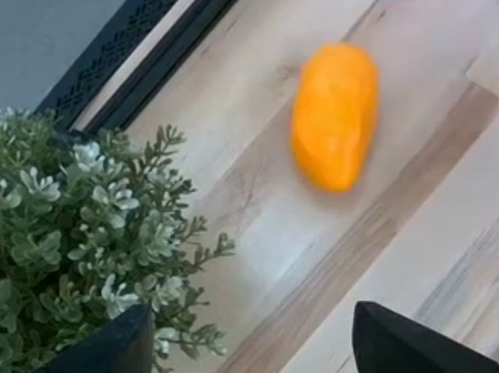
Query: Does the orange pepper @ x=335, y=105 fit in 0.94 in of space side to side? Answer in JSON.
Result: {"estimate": false}
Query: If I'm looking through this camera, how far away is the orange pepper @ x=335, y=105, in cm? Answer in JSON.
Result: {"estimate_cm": 34.2}
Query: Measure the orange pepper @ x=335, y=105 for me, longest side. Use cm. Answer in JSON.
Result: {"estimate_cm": 10.8}
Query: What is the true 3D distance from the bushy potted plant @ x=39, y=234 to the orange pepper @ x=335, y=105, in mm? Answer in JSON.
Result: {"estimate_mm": 227}
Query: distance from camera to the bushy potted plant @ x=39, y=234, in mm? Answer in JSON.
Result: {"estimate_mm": 207}
